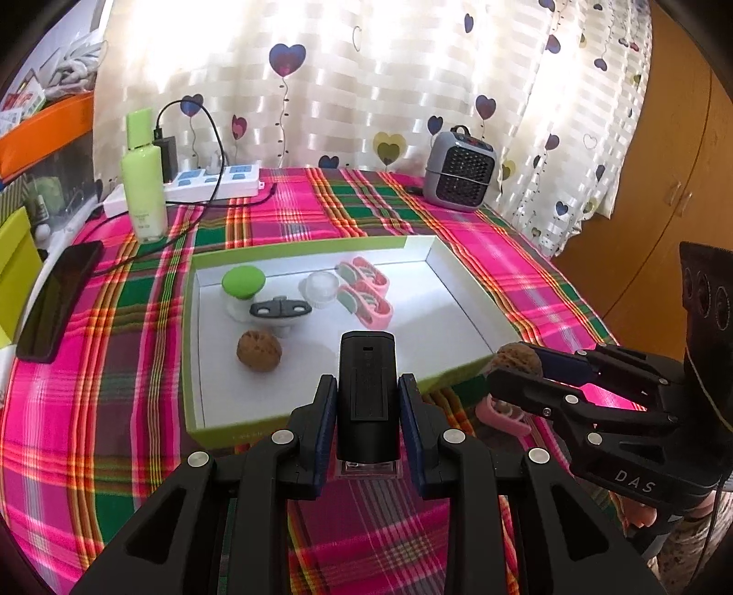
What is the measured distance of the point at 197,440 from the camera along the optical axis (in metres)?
0.118

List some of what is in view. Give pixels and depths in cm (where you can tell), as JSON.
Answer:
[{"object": "phone", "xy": [60, 300]}, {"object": "table", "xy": [115, 412]}, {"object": "green bottle", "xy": [144, 188], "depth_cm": 20.3}, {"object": "black block", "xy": [367, 394], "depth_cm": 11.0}, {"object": "pink clip", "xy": [500, 418], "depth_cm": 17.3}, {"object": "box", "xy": [193, 366], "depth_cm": 15.2}]

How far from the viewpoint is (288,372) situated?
18.5 centimetres

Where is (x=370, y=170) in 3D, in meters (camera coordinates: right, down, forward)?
(0.008, -0.275, 0.505)

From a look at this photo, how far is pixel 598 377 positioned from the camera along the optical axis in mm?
125

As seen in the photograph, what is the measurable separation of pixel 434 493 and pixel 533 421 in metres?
0.179

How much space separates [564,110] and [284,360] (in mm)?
984

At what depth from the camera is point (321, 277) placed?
22.8cm

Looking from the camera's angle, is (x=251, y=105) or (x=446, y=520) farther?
(x=251, y=105)

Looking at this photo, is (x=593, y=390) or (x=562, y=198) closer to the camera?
(x=593, y=390)

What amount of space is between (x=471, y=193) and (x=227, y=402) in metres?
0.452

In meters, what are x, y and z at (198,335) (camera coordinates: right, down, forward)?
(-0.126, 0.018, 0.185)

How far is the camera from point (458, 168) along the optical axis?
0.390 metres

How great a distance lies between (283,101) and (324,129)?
0.315ft

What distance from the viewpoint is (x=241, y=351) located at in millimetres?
164

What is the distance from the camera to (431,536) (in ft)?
0.409

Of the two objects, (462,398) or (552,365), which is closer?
(552,365)

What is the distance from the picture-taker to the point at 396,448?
0.336 feet
